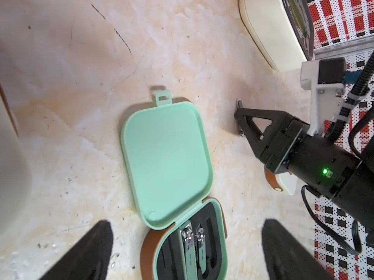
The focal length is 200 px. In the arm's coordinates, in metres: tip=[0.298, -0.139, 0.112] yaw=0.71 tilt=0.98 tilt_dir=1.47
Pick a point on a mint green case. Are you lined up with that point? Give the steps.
Mint green case: pixel (166, 156)
Spot straight below the gripper: (96, 196)
Error right in the image ≈ 0.069 m
Error up in the image ≈ 0.028 m
Image right, in the arm's axes = (cos(yaw), sin(yaw)) = (cos(0.71), sin(0.71)) = (0.758, 0.652)
Image up, in the arm's axes = (-sin(yaw), cos(yaw)) = (-0.652, 0.758)
Move = error right · image right + error up · image up = 0.069 · (0.758, 0.652) + 0.028 · (-0.652, 0.758) = (0.034, 0.066) m
New position = tip + move = (0.298, -0.139) + (0.034, 0.066) = (0.332, -0.073) m
Distance to move = √(0.034² + 0.066²) = 0.074 m
Lined up (within 0.02 m)? 0.074 ≥ 0.02, so no
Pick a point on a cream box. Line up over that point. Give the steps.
Cream box: pixel (266, 10)
Spot straight below the gripper: (96, 196)
Error right in the image ≈ 0.224 m
Error up in the image ≈ 0.232 m
Image right, in the arm's axes = (cos(yaw), sin(yaw)) = (cos(0.71), sin(0.71)) = (0.758, 0.652)
Image up, in the arm's axes = (-sin(yaw), cos(yaw)) = (-0.652, 0.758)
Move = error right · image right + error up · image up = 0.224 · (0.758, 0.652) + 0.232 · (-0.652, 0.758) = (0.019, 0.322) m
New position = tip + move = (0.298, -0.139) + (0.019, 0.322) = (0.317, 0.183) m
Distance to move = √(0.019² + 0.322²) = 0.323 m
Lined up before moving (within 0.02 m)? 0.323 ≥ 0.02, so no
